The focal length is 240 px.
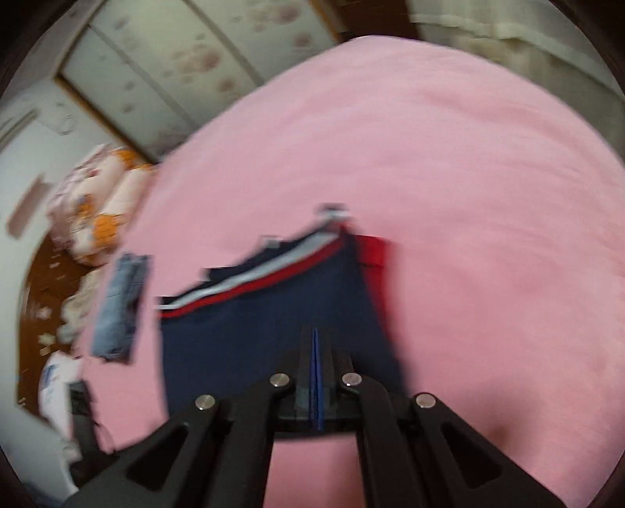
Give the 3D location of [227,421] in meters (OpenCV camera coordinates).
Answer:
(-0.027, 0.048, 0.062)

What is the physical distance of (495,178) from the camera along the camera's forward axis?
0.19 meters

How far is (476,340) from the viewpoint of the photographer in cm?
14.8

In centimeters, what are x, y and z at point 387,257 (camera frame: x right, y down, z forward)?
(6.8, -1.0, 21.1)

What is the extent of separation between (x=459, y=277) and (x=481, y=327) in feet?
0.15

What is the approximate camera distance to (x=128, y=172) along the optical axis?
3.467ft

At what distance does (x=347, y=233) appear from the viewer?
236 mm

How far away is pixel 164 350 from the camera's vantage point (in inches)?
11.54

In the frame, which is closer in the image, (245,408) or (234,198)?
(245,408)

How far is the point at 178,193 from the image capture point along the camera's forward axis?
0.68 metres

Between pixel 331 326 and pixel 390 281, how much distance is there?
64 millimetres

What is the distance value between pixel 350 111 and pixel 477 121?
0.25 meters

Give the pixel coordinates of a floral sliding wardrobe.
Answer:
[164,59]

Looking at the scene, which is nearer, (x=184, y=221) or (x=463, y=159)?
(x=463, y=159)

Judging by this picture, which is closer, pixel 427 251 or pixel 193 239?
pixel 427 251

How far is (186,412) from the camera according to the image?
0.194 ft

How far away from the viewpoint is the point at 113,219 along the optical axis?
89.6 cm

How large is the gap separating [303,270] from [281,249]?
0.153 ft
